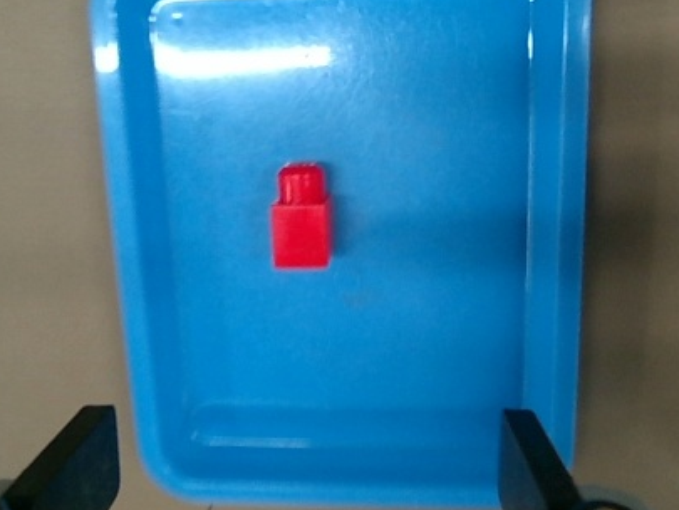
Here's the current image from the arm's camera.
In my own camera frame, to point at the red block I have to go up.
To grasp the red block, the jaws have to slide left.
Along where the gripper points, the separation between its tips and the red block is 19.5 cm.
